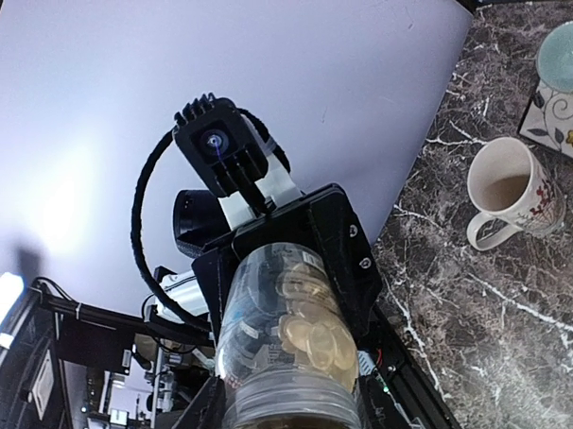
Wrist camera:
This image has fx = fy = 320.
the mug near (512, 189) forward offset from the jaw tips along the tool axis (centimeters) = 27
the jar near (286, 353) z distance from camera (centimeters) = 9
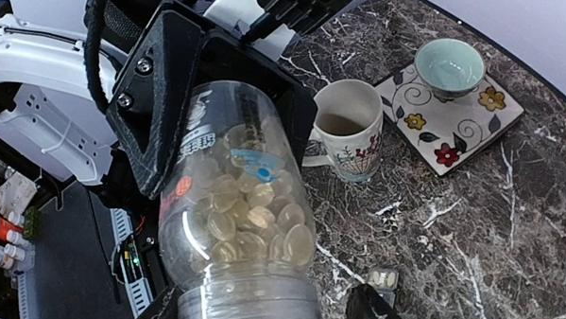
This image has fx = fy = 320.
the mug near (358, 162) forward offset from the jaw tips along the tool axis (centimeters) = 30
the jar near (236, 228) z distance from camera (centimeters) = 8
